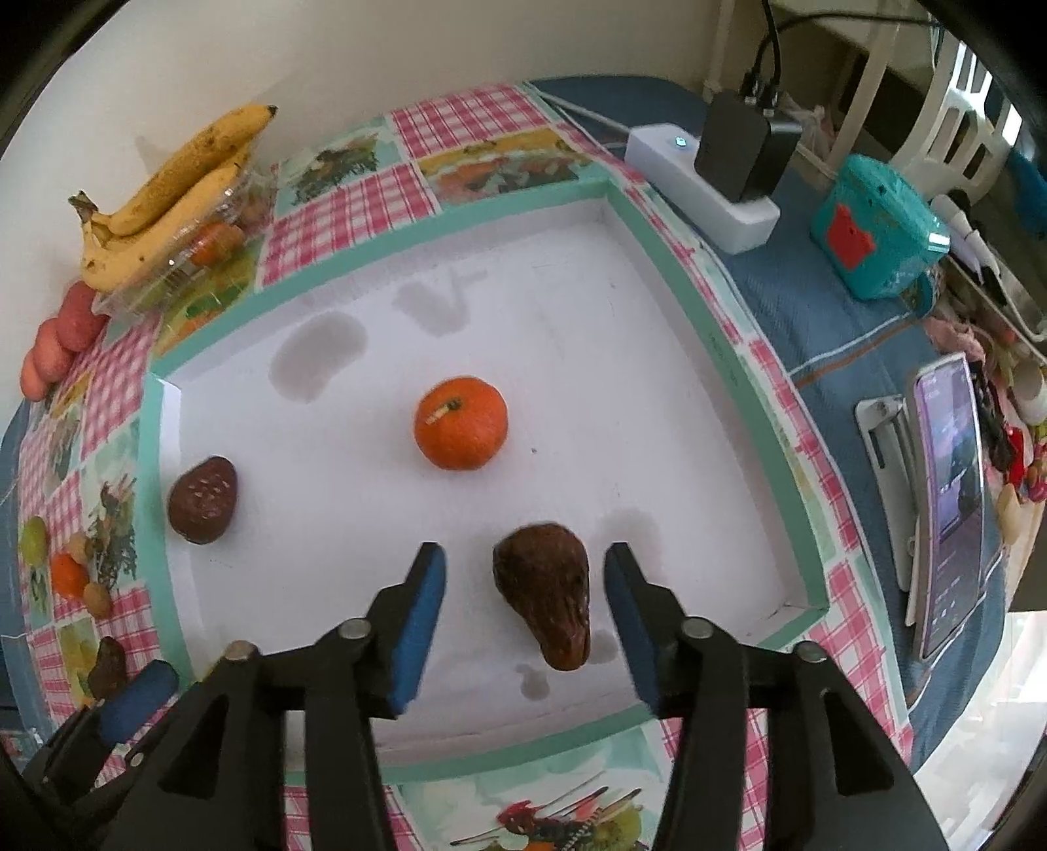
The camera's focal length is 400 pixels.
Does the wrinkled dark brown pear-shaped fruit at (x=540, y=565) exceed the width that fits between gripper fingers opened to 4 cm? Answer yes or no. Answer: No
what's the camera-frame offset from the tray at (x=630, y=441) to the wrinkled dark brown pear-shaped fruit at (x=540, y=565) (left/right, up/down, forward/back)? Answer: Left by 4.0 cm, then down by 4.1 cm, then back by 3.9 cm
